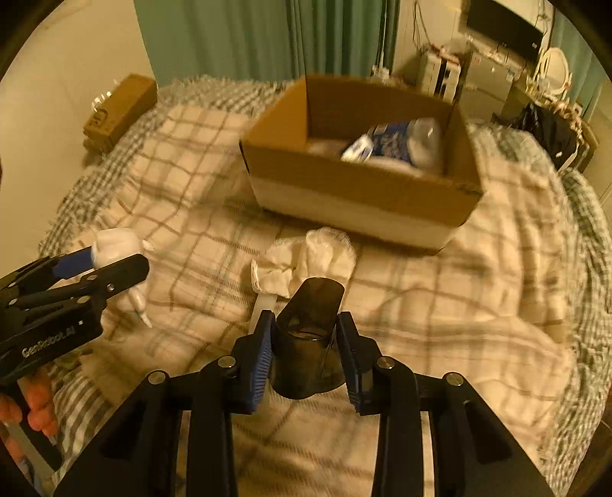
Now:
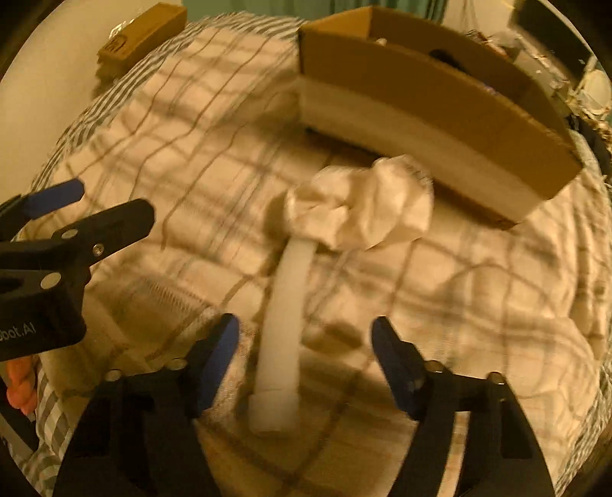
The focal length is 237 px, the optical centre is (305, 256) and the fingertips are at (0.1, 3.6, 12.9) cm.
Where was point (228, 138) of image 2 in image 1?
[207, 220]
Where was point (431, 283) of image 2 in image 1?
[364, 311]
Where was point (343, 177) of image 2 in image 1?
[286, 248]
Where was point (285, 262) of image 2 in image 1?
[256, 311]
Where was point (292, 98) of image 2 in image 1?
[249, 183]
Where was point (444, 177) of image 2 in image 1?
[365, 230]
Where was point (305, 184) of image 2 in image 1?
[263, 255]
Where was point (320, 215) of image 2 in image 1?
[274, 278]
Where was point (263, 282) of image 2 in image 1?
[244, 326]
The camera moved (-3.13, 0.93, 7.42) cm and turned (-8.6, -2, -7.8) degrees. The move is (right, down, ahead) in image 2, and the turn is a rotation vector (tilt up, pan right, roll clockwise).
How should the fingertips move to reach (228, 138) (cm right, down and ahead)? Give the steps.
Match in image 1: (207, 220)
Lens distortion: too large to triangulate
Estimated depth ≈ 19.8 cm
Right of the camera ≈ -7.3 cm
Down from the camera ≈ -11.2 cm
Offset = (right, down, depth) - fingertips = (-7.3, -11.2, 19.8) - (0.1, 3.6, 12.9) = (-7.4, -14.8, 6.9) cm
Between the fingers? no
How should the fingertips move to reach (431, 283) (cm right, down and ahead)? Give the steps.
Match in image 1: (364, 311)
Lens distortion: too large to triangulate
Estimated depth ≈ 15.2 cm
Right of the camera ≈ 9.0 cm
Down from the camera ≈ 1.9 cm
Offset = (right, down, depth) - fingertips = (9.0, 1.9, 15.2) - (0.1, 3.6, 12.9) = (8.9, -1.7, 2.3) cm
Between the fingers? no
